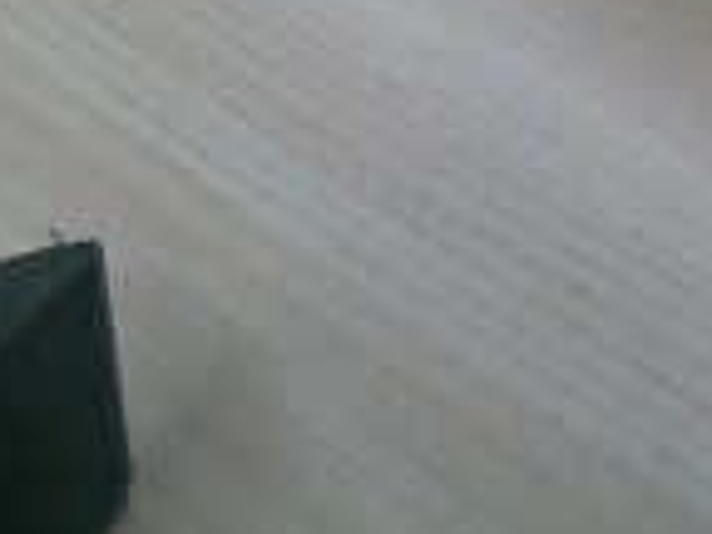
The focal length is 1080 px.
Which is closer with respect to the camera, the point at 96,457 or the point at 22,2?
the point at 96,457

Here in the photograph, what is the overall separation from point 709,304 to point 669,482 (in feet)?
0.059

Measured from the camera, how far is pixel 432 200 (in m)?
0.110

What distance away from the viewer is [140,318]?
0.110 metres

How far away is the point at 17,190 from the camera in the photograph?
0.118 meters

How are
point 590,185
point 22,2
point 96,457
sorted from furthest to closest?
1. point 22,2
2. point 590,185
3. point 96,457

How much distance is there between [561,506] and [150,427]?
0.039 metres

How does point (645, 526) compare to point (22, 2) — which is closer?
point (645, 526)

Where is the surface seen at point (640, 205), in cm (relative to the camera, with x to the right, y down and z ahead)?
(2.9, -0.6, 10.6)

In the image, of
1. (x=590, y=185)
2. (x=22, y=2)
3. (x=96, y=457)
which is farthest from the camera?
(x=22, y=2)

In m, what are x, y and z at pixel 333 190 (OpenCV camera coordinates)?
(-0.002, -0.008, 0.112)

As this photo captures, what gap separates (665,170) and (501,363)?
2.6 centimetres

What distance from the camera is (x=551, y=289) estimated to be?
4.09 inches

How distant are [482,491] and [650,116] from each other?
0.140 ft

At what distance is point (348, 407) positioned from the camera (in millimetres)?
103

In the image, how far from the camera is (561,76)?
0.372 feet

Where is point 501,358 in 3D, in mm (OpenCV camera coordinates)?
(14, 9, 102)

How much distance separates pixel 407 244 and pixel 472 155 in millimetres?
12

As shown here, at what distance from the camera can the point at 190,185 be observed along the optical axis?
0.377ft

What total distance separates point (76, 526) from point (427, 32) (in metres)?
0.064

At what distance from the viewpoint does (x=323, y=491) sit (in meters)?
0.100

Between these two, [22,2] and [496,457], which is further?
[22,2]

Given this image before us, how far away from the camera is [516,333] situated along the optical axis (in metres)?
0.103
